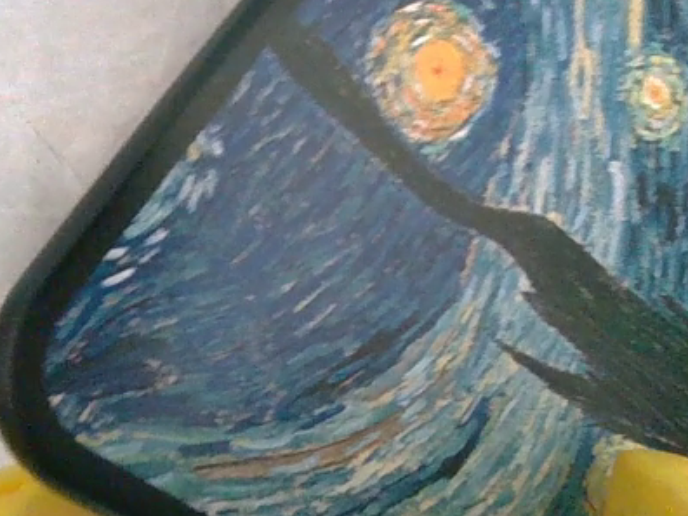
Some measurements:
- distance from camera to point [629, 87]: 9.1 centimeters
- lens-to-point [169, 39] distance: 14.9 centimeters
- shallower of point [171, 390] and point [579, 428]: point [171, 390]
- point [629, 87] to point [289, 301] straight line: 5.5 centimeters
- depth reading for point [289, 301]: 7.3 centimeters
- dist point [181, 513] to point [579, 428]: 5.1 centimeters
